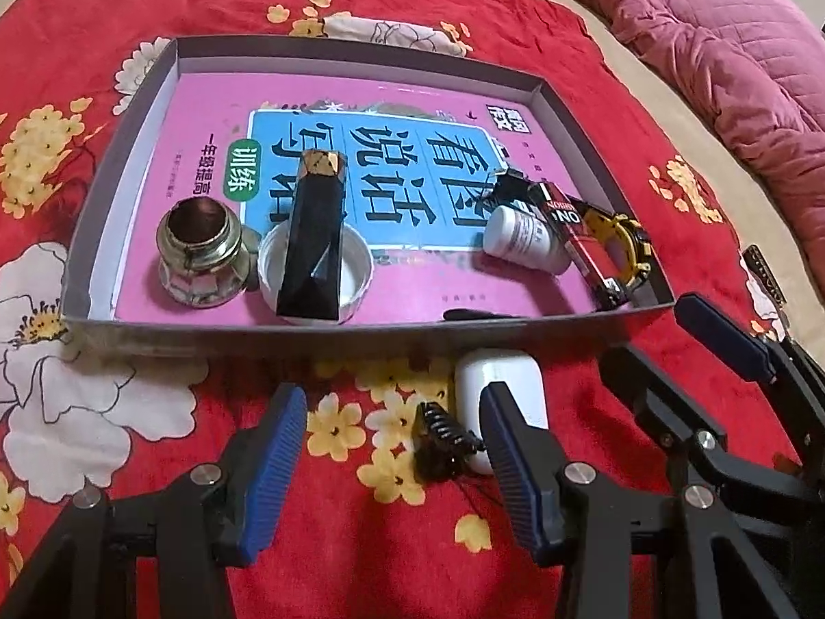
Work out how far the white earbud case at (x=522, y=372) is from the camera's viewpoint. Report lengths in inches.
7.3 in

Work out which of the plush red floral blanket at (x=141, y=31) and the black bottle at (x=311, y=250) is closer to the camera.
The black bottle

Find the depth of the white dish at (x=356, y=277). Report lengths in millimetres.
183 mm

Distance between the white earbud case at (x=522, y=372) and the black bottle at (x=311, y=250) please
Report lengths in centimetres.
10.9 cm

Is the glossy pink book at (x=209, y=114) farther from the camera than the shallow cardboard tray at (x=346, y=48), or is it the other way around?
The shallow cardboard tray

